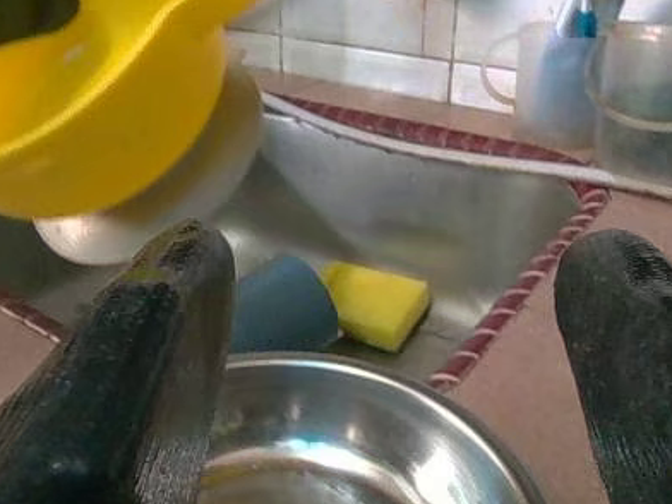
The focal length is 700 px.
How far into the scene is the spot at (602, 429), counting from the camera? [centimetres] 8.7 cm.
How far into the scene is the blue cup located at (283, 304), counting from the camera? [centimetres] 49.5 cm.
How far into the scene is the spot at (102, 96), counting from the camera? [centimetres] 17.9 cm.
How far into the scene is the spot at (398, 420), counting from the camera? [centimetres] 21.9 cm.
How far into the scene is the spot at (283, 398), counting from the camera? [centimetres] 23.3 cm.
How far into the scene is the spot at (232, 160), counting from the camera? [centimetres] 23.2 cm.
